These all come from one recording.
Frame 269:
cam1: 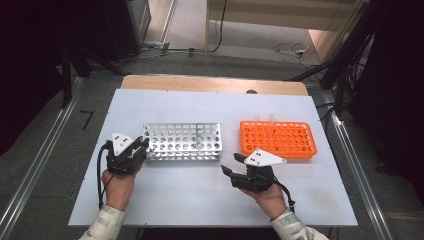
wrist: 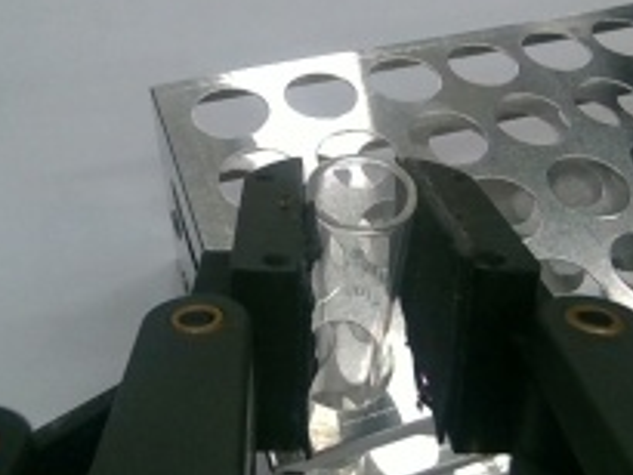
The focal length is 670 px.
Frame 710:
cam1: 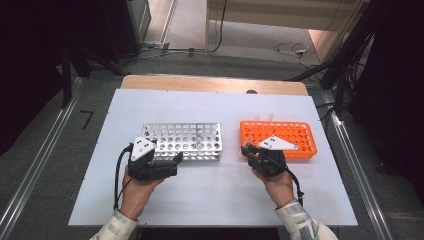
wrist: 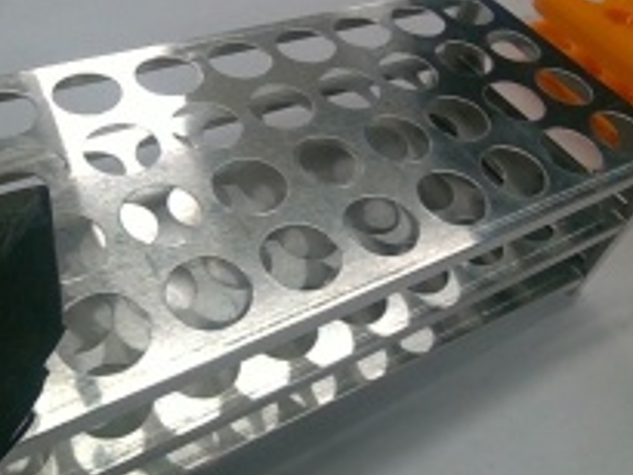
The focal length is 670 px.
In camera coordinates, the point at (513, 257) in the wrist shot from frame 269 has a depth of 8.2 cm.
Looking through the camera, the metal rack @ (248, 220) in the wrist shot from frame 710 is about 15.6 cm away.
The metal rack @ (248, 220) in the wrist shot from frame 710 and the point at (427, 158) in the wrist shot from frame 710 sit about 5.5 cm from each other.
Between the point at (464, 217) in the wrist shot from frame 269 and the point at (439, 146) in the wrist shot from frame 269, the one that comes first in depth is the point at (464, 217) in the wrist shot from frame 269.
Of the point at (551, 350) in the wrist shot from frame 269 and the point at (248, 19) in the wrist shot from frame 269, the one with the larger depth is the point at (248, 19) in the wrist shot from frame 269.
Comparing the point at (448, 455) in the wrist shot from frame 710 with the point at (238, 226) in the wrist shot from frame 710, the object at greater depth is the point at (448, 455) in the wrist shot from frame 710.
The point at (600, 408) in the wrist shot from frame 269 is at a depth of 6.2 cm.
